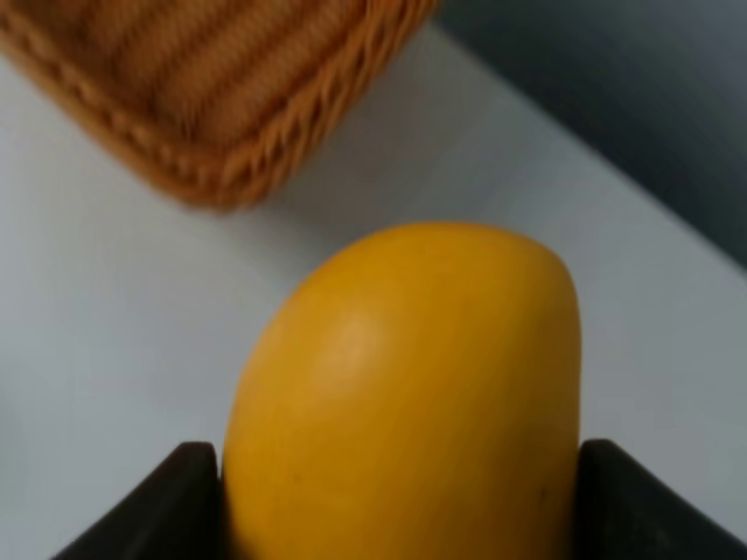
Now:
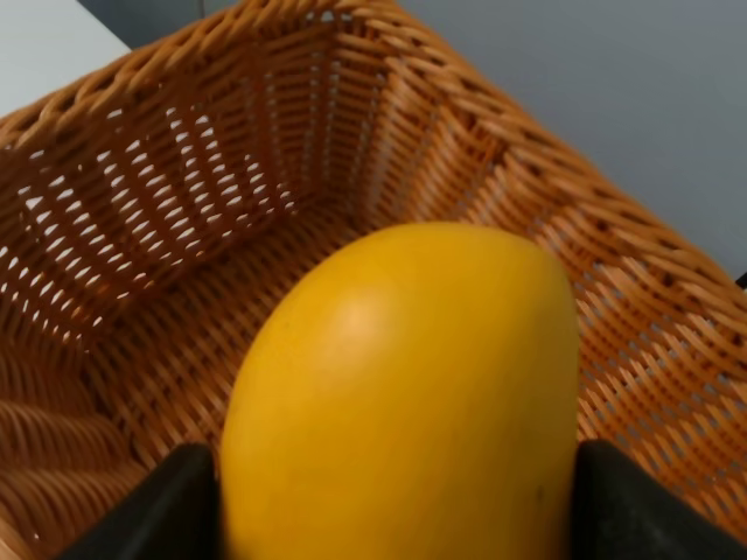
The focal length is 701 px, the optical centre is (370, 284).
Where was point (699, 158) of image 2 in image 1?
out of view
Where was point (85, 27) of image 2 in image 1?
out of view
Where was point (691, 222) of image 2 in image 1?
out of view
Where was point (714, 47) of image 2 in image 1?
out of view
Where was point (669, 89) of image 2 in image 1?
out of view
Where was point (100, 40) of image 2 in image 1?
out of view
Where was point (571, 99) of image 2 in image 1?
out of view
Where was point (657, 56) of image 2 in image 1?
out of view
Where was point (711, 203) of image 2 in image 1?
out of view
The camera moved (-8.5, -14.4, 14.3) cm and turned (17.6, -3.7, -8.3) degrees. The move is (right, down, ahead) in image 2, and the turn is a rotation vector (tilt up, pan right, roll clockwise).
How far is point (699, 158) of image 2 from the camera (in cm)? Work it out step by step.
In image 1: out of view, so can't triangulate
Depth ≈ 45.0 cm
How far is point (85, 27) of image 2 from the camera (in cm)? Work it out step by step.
In image 1: out of view, so can't triangulate
Depth ≈ 46.4 cm
